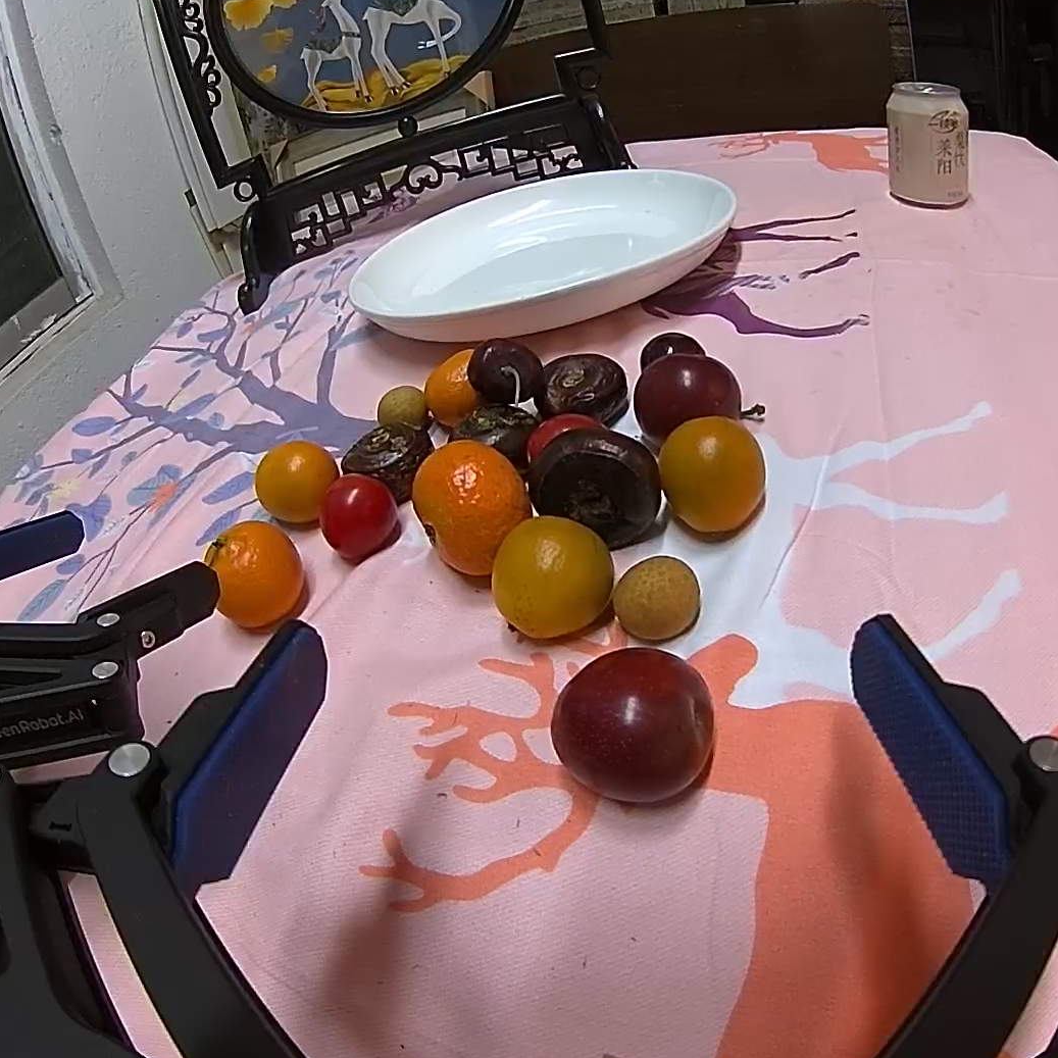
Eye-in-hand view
Which one is farther, camera-wise: the white oval plate or the yellow fruit seen at (553,568)?
The white oval plate.
How broad is the yellow fruit seen at (553,568), in m? No need to be exact.
~0.04 metres.
